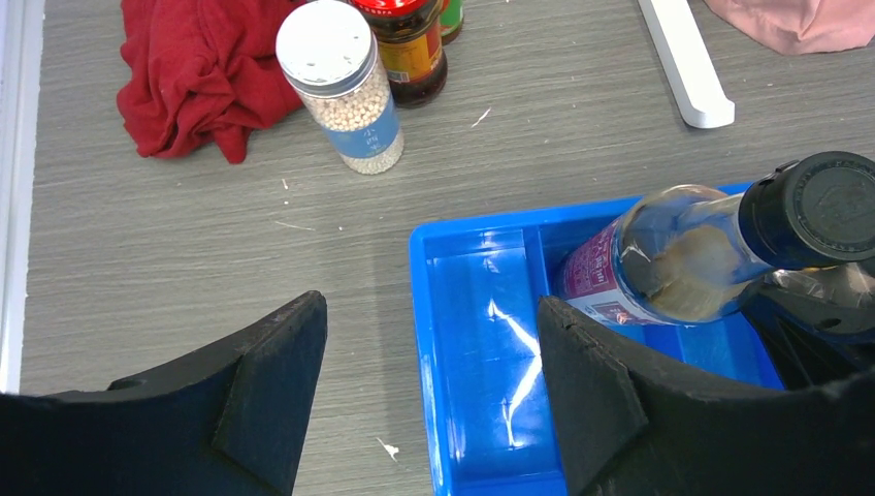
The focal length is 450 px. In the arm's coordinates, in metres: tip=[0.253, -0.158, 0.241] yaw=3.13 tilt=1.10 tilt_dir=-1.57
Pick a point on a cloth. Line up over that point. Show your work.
Cloth: at (207, 92)
Going straight down, the gripper lands at: (442, 333)
Offset right in the image ≈ -0.183 m
Offset up in the image ≈ 0.186 m
Image right, in the arm's axes = (cos(yaw), sin(yaw)) = (cos(3.13), sin(3.13)) = (-1.000, 0.012)
Image up, in the arm's axes = (-sin(yaw), cos(yaw)) = (-0.012, -1.000)
Move = offset right × image right + offset up × image up = -0.183 × (-1.000, 0.012) + 0.186 × (-0.012, -1.000) = (0.181, -0.188) m
Target = tip + move = (0.253, -0.158) + (0.181, -0.188) = (0.434, -0.346) m
Length of the move = √(0.181² + (-0.188)²) = 0.261 m
Lined up before the move (within 0.02 m)? 0.261 ≥ 0.02, so no
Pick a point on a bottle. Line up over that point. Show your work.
Bottle: at (667, 268)
Going straight down, the gripper lands at: (442, 333)
Offset right in the image ≈ 0.099 m
Offset up in the image ≈ 0.018 m
Image right, in the arm's axes = (cos(yaw), sin(yaw)) = (cos(3.13), sin(3.13)) = (-1.000, 0.012)
Image up, in the arm's axes = (-sin(yaw), cos(yaw)) = (-0.012, -1.000)
Move = offset right × image right + offset up × image up = 0.099 × (-1.000, 0.012) + 0.018 × (-0.012, -1.000) = (-0.099, -0.017) m
Target = tip + move = (0.253, -0.158) + (-0.099, -0.017) = (0.154, -0.175) m
Length of the move = √((-0.099)² + (-0.017)²) = 0.100 m
Lined up before the move (within 0.02 m)? 0.100 ≥ 0.02, so no
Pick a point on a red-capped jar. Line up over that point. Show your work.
Red-capped jar: at (402, 20)
Going straight down, the gripper lands at: (442, 333)
Offset right in the image ≈ -0.021 m
Offset up in the image ≈ 0.196 m
Image right, in the arm's axes = (cos(yaw), sin(yaw)) = (cos(3.13), sin(3.13)) = (-1.000, 0.012)
Image up, in the arm's axes = (-sin(yaw), cos(yaw)) = (-0.012, -1.000)
Move = offset right × image right + offset up × image up = -0.021 × (-1.000, 0.012) + 0.196 × (-0.012, -1.000) = (0.019, -0.196) m
Target = tip + move = (0.253, -0.158) + (0.019, -0.196) = (0.272, -0.354) m
Length of the move = √(0.019² + (-0.196)²) = 0.197 m
Lined up before the move (within 0.02 m)? 0.197 ≥ 0.02, so no
